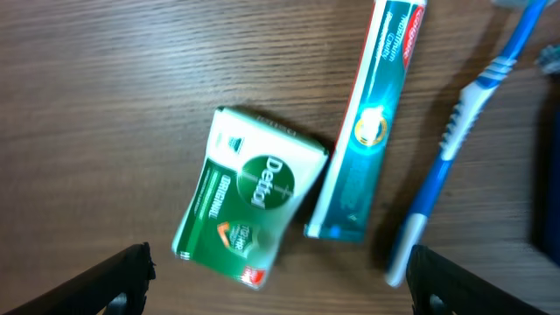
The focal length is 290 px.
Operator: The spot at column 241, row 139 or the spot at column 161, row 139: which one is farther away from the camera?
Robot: the spot at column 161, row 139
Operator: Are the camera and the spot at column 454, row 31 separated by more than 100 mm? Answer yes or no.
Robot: yes
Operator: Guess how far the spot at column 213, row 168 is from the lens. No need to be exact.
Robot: approximately 142 mm
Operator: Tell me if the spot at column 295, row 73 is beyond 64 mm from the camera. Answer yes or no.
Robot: yes
